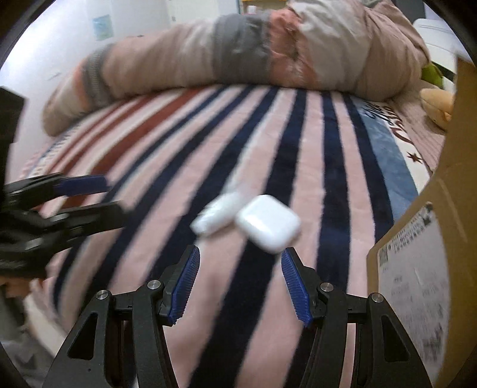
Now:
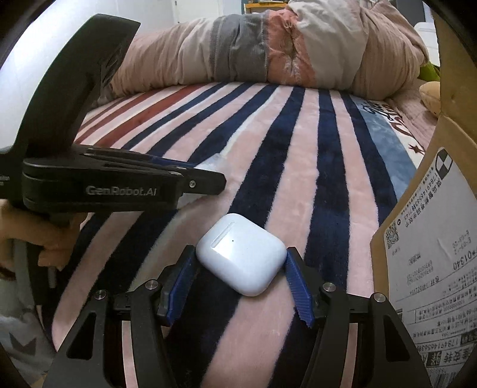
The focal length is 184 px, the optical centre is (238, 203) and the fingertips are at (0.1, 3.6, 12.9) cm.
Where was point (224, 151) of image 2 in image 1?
[238, 170]
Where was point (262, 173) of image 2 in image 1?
[275, 193]
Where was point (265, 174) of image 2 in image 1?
[277, 194]
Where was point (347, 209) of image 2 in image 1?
[349, 227]
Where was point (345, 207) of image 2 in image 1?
[347, 224]
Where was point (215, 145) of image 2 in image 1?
[228, 162]
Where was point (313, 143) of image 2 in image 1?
[319, 158]
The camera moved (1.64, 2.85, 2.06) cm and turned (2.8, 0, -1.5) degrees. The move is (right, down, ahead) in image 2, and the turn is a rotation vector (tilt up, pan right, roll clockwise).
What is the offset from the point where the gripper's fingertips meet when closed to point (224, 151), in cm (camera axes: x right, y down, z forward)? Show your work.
Same point in image 1: (238, 170)
Lens distortion: small
Corrected for the turn = (238, 170) rotated by (-2.8, 0, 1.5) degrees = (239, 179)
Shift in y = 179 - 151 = 28 px
Pixels from centre = 179 - 203 = -24 px
Depth = (focal length * move down - pixels from centre * move ahead) / shift = (184 * 2.85 - (-24) * 2.06) / 28 = (524.4 - (-49.44)) / 28 = 573.84 / 28 = 20.5 cm
Right of the camera ≈ -1.5 cm
Down from the camera ≈ -6.0 cm
From the fingertips = (right, down, depth) - fingertips = (-1.5, -6.0, 20.5) - (0.1, 3.6, 12.9) = (-1.6, -9.6, 7.6) cm
Between the fingers? no
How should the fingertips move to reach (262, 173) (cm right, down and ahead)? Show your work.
Same point in image 1: (275, 193)
Lens distortion: small
Corrected for the turn = (275, 193) rotated by (-2.8, 0, 1.5) degrees = (275, 203)
Shift in y = 203 - 173 = 30 px
Pixels from centre = 203 - 203 = 0 px
Depth = (focal length * move down - pixels from centre * move ahead) / shift = (184 * 2.85 - 0 * 2.06) / 30 = (524.4 - 0) / 30 = 524.4 / 30 = 17.5 cm
Right of the camera ≈ 2.4 cm
Down from the camera ≈ -3.0 cm
From the fingertips = (right, down, depth) - fingertips = (2.4, -3.0, 17.5) - (0.1, 3.6, 12.9) = (2.3, -6.6, 4.6) cm
Between the fingers? no
